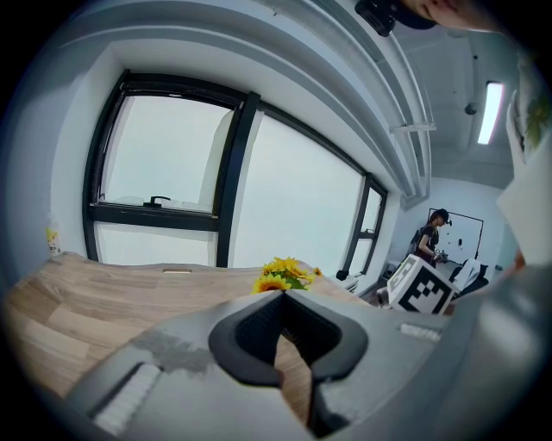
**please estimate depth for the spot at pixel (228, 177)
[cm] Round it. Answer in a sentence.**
The spot at pixel (228, 177) lies at roughly 70 centimetres from the camera.

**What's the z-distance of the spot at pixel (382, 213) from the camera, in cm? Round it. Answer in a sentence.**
The camera's distance to the spot at pixel (382, 213) comes out to 198 centimetres.

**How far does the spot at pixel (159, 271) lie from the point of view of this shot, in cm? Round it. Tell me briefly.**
The depth at the spot at pixel (159, 271) is 39 centimetres.

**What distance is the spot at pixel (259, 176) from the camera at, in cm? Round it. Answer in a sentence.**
The spot at pixel (259, 176) appears at a camera distance of 88 centimetres.

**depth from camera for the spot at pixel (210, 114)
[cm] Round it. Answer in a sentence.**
Seen from the camera, the spot at pixel (210, 114) lies at a depth of 63 centimetres.

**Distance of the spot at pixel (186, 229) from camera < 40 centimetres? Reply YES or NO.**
NO

